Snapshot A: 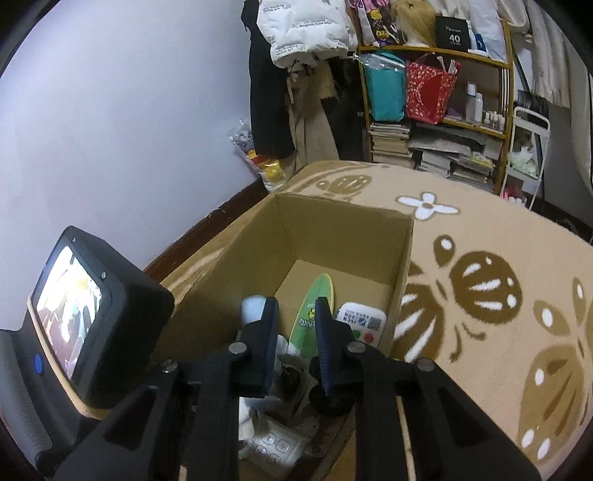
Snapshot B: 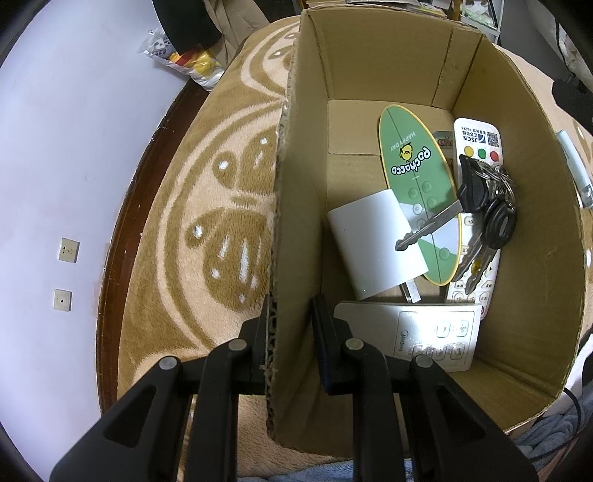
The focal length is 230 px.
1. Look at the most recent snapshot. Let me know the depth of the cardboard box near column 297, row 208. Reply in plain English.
Looking through the camera, the cardboard box near column 297, row 208 is about 91 millimetres away.
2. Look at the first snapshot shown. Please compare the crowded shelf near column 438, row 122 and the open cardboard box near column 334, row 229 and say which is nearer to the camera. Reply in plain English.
From the camera's viewpoint, the closer of the crowded shelf near column 438, row 122 and the open cardboard box near column 334, row 229 is the open cardboard box.
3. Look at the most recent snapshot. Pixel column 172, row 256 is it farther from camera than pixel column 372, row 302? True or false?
True
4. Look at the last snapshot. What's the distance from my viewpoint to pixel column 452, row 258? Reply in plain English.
Pixel column 452, row 258 appears at a camera distance of 122 millimetres.
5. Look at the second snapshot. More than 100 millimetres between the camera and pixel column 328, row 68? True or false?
True
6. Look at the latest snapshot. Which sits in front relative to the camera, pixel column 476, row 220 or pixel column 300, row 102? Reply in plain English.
Of pixel column 300, row 102 and pixel column 476, row 220, the one nearer the lens is pixel column 300, row 102.
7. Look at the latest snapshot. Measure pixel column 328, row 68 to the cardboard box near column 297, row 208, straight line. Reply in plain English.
Between pixel column 328, row 68 and the cardboard box near column 297, row 208, the distance is 154 millimetres.
